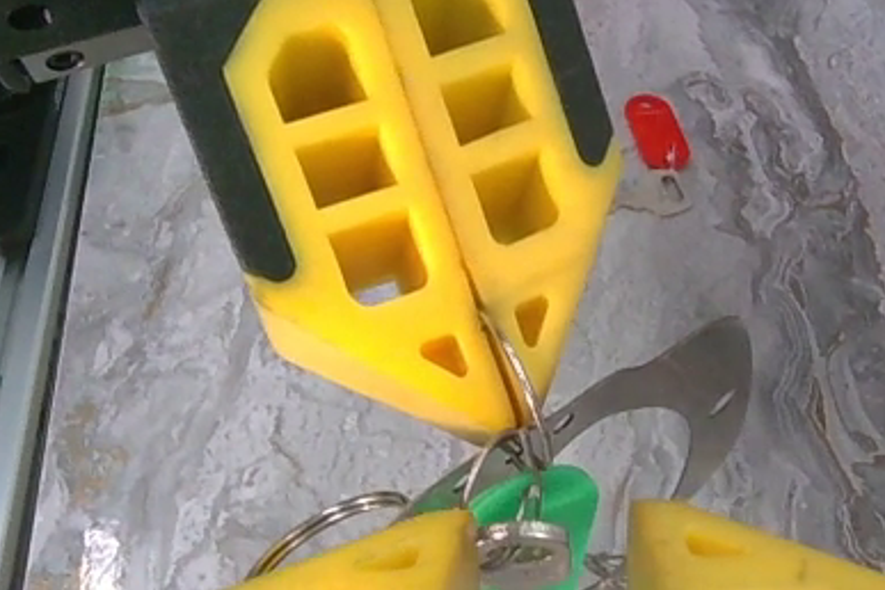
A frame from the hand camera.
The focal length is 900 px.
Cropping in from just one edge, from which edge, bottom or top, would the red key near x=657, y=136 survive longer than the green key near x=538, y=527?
Bottom
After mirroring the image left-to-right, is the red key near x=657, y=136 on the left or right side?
Left
